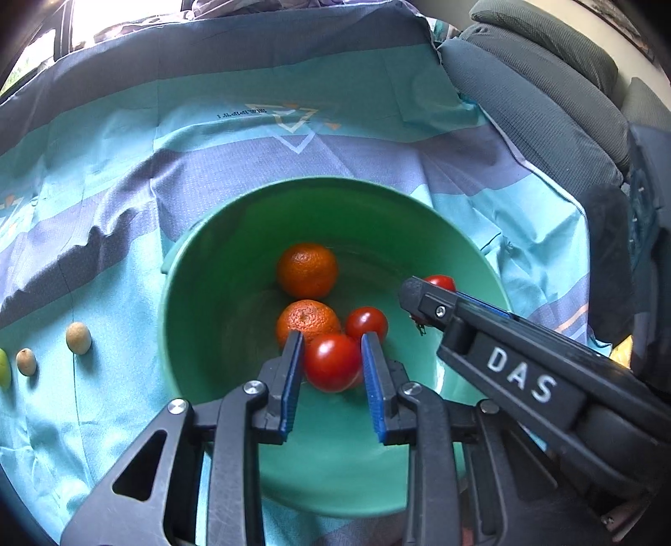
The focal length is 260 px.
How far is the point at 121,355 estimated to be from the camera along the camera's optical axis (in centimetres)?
13.6

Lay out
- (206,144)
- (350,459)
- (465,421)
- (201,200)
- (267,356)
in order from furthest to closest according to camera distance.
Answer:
(206,144) → (201,200) → (267,356) → (350,459) → (465,421)

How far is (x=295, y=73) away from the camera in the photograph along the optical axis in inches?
15.84

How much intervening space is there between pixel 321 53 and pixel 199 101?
0.872ft

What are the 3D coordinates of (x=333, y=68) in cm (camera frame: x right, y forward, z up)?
(-0.6, 40.9, 42.9)

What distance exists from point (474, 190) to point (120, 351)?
1.813 ft

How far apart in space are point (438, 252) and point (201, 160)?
0.29m

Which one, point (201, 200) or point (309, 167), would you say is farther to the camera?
point (309, 167)

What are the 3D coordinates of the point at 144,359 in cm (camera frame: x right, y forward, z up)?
(-13.8, 13.9, -6.0)

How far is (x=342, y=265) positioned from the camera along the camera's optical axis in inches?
8.35

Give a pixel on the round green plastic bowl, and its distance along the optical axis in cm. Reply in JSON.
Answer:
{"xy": [200, 268], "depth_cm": 13.1}

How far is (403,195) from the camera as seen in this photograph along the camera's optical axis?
183 millimetres

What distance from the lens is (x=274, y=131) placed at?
339 mm

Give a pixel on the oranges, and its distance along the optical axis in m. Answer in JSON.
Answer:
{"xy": [307, 270], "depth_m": 0.176}

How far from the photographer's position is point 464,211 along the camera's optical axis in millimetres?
371

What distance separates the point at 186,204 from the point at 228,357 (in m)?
0.17

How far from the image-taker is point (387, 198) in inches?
7.31

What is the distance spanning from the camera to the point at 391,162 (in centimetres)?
37.8

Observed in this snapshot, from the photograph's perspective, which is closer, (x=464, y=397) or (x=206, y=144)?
(x=464, y=397)

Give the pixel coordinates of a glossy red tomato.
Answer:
(331,362)
